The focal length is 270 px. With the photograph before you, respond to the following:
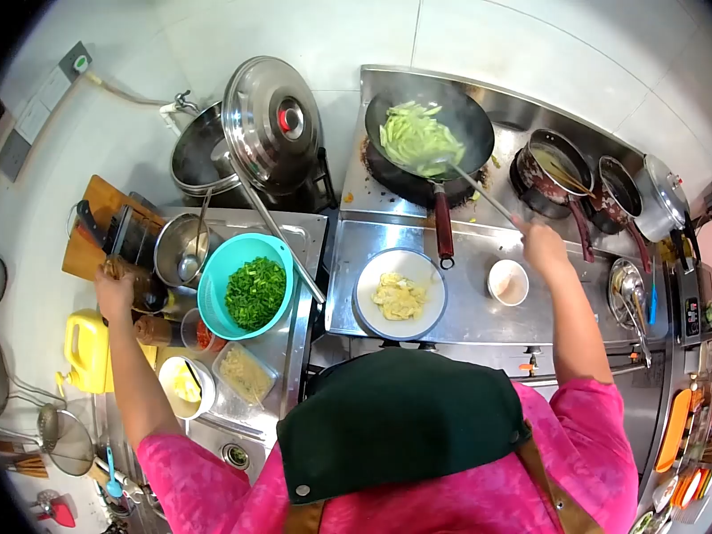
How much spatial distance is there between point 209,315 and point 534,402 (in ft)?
1.950

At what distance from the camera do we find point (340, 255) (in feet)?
2.234

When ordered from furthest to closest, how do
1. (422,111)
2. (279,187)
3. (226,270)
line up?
(279,187), (422,111), (226,270)

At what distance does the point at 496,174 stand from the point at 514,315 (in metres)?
0.410

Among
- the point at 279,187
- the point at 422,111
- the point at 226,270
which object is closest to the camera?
the point at 226,270

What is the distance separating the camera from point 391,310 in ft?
1.945

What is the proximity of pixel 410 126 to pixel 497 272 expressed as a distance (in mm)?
463

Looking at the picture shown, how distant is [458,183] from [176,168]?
91.1cm

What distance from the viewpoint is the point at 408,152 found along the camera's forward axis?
66.0 cm

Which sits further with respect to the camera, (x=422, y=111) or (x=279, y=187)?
(x=279, y=187)

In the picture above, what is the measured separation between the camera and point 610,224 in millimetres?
639

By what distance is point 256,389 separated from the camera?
0.527 meters

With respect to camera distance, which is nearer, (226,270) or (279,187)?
(226,270)

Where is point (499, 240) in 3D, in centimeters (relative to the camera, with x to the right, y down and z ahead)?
(39.2, -7.5, 67.7)

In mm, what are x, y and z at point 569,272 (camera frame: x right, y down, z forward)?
(303, 6, 303)

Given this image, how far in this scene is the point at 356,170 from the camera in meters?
0.703

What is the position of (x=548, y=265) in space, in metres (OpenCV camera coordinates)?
(0.273, -0.004, 0.320)

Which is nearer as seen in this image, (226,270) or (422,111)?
(226,270)

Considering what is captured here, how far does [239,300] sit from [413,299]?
15.58 inches

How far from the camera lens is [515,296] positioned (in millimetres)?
603

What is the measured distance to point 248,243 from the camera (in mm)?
625

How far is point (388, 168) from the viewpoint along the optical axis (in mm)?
600

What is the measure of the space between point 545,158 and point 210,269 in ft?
3.223
